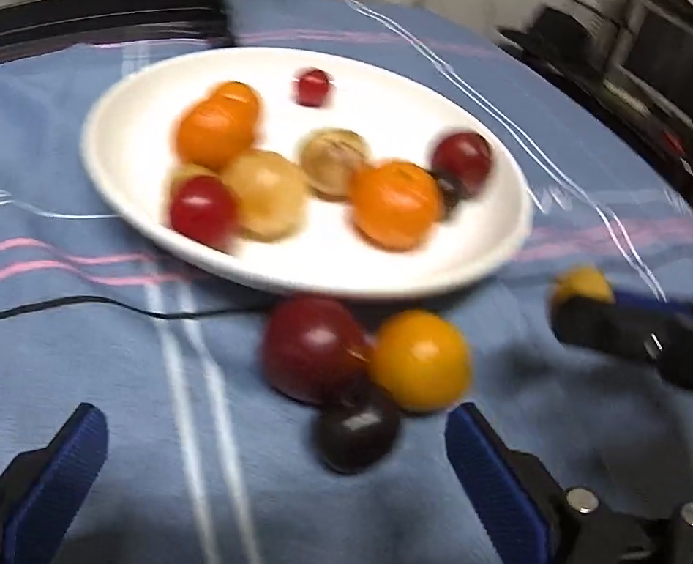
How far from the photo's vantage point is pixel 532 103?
0.435 meters

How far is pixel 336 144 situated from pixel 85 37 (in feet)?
1.128

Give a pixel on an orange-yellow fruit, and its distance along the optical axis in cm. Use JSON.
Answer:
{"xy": [422, 359], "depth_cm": 15.4}

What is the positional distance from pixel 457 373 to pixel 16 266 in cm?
18.7

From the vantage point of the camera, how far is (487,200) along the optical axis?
10.35 inches

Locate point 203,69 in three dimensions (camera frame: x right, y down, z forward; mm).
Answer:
(-98, -153, 285)

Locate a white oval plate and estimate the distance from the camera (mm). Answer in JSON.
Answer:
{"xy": [144, 110], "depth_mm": 243}

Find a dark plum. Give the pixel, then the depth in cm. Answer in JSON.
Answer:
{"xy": [358, 432], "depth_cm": 13.7}

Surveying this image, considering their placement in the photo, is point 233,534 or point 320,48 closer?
point 233,534

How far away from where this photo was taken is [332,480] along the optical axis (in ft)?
0.478

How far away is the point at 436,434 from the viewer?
0.550ft

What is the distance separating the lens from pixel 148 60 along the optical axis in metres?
0.345

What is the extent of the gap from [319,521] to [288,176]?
5.54 inches

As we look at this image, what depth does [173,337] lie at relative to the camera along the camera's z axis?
0.532 feet

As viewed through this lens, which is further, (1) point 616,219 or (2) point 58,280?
(1) point 616,219

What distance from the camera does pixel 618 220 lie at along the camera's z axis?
311 millimetres

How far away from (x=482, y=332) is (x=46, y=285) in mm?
196

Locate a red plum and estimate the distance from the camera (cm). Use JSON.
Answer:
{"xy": [312, 348], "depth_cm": 14.6}

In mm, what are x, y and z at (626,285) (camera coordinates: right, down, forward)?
(191, 2, 262)

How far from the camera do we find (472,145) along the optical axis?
24.6cm
